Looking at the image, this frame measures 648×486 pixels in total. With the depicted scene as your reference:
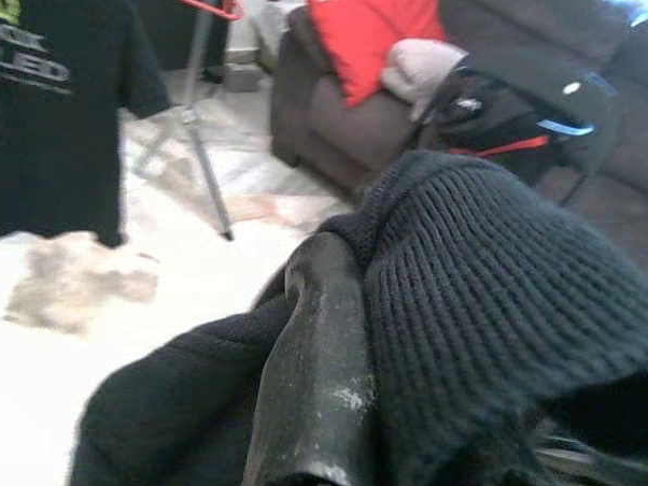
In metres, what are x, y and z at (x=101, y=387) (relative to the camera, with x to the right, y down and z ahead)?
(-0.053, 0.035, 0.104)

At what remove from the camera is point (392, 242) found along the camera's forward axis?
79 mm

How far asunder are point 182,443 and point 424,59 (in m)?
1.312

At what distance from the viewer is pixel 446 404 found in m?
0.068

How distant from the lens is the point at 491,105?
0.751 metres

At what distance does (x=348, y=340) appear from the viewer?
61 mm

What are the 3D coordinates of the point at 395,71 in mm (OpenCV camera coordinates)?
(216, -518, 1295)

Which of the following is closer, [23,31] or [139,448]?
[139,448]

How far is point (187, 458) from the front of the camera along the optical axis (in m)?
0.099

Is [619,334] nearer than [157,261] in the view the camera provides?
Yes

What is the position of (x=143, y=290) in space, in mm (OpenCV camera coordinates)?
(-431, 115, 1035)

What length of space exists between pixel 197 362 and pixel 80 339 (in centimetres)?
95.5

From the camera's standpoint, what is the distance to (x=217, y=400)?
0.322ft

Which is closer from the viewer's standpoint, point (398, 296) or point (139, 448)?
point (398, 296)

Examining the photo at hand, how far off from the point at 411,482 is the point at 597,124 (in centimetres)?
97.5

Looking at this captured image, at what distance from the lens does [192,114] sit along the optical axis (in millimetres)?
1129

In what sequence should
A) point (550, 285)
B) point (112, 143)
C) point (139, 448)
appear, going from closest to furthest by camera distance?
point (550, 285) → point (139, 448) → point (112, 143)

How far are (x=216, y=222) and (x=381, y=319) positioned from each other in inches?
50.05

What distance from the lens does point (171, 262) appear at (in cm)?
112.4

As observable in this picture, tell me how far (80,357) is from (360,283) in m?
0.973

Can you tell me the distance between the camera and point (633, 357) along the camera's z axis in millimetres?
63

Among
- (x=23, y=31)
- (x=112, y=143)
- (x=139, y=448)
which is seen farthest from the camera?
(x=112, y=143)

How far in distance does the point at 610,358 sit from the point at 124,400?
9.7 cm
